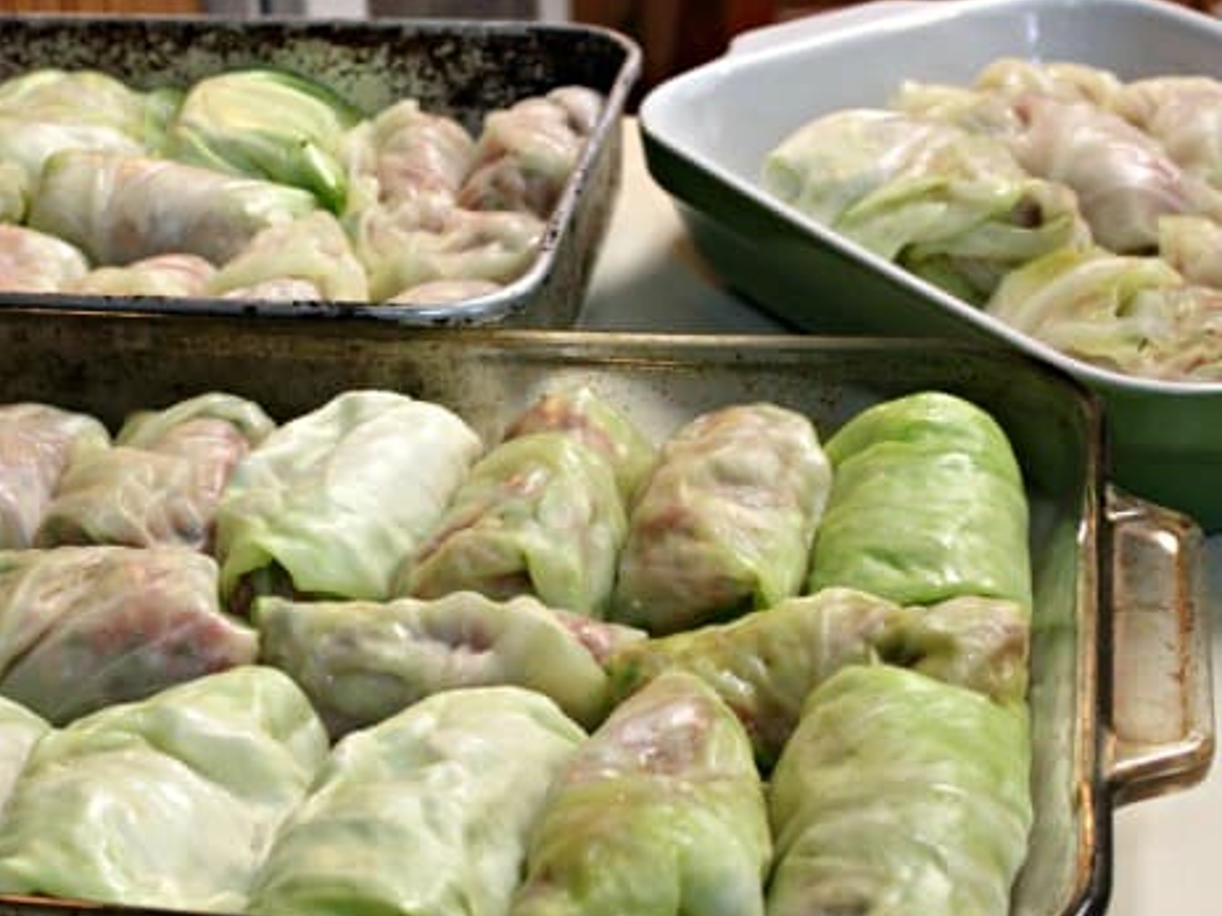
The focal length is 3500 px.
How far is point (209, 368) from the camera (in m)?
0.990
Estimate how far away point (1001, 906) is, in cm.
77.9
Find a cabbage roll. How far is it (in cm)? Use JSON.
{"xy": [51, 626], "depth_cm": 89.2}
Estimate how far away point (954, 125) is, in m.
1.150
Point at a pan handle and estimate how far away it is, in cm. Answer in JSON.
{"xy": [1157, 653], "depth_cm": 85.0}
